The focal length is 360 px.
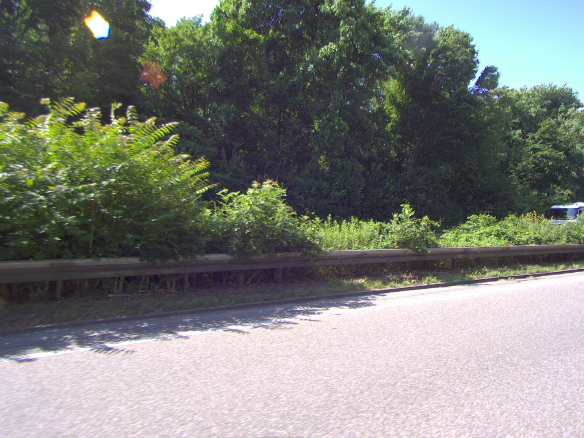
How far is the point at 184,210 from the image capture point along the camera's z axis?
6677 millimetres

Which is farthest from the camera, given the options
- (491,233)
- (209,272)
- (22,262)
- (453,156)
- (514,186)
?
(514,186)

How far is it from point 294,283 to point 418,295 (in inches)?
101

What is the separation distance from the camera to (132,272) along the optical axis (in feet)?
19.0

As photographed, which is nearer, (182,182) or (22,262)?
(22,262)

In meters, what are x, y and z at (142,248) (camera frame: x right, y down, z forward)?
(-2.46, 0.46, 5.83)

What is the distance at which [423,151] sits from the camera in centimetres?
4201

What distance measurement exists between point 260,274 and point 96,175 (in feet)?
11.8

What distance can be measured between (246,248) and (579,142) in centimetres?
6072

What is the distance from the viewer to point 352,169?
98.4 feet

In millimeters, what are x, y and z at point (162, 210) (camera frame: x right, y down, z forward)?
(-2154, -145, 5900)

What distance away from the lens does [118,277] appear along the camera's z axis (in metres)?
6.00

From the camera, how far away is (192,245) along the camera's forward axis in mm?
6220

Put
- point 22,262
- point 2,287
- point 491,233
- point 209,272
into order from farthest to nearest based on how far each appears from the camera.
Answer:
point 491,233
point 209,272
point 2,287
point 22,262

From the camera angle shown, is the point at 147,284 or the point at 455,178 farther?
the point at 455,178

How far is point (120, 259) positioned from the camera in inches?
224

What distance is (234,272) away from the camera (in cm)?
702

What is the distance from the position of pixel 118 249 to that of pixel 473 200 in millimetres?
40926

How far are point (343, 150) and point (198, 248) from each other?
25.1 meters

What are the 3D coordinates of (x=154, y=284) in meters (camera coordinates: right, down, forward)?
(-2.38, 1.09, 6.14)

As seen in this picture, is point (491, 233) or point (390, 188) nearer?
point (491, 233)

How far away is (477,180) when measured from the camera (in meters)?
39.6

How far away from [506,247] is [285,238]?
842 cm
